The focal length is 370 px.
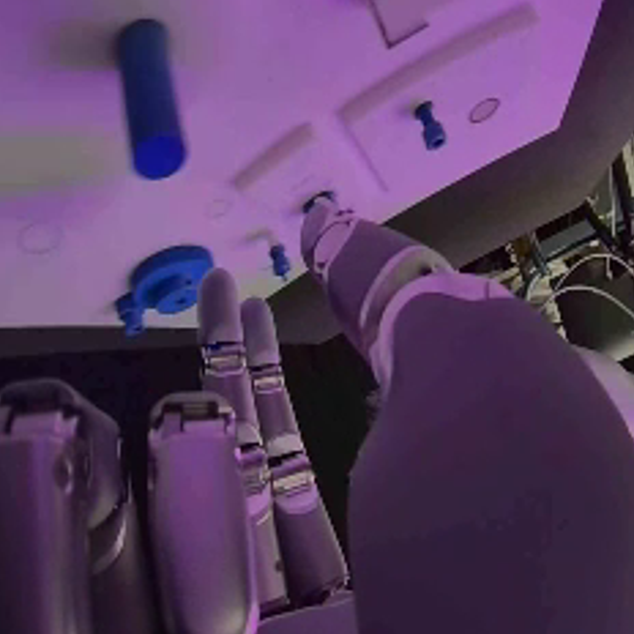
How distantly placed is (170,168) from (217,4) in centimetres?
5.3

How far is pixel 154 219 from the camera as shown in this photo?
203 mm

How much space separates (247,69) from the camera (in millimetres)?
144

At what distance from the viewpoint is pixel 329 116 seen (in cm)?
19.0

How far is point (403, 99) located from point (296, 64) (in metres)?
0.065

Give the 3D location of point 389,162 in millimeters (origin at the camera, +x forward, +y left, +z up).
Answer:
(245, -48, 86)

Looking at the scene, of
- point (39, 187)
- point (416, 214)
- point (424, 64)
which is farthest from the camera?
point (416, 214)

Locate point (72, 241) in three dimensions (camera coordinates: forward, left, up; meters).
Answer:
(0.182, 0.135, 0.037)

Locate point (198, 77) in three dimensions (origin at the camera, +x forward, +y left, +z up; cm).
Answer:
(13.6, 4.8, 7.7)

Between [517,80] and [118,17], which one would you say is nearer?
[118,17]

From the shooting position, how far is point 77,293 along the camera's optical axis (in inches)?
8.81

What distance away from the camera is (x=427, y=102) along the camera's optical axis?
19.4 cm

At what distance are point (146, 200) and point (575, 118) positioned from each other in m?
0.365

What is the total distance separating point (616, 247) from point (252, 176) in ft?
3.037

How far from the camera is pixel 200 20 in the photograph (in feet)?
0.372

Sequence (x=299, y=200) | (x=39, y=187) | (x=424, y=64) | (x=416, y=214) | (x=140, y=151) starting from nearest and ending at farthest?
1. (x=140, y=151)
2. (x=39, y=187)
3. (x=424, y=64)
4. (x=299, y=200)
5. (x=416, y=214)

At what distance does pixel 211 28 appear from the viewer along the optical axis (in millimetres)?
119

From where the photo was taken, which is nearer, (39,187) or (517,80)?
(39,187)

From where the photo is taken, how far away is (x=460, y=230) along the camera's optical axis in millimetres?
491

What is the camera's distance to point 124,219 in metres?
0.188

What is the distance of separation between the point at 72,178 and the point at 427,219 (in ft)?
1.150

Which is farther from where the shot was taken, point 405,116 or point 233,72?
point 405,116
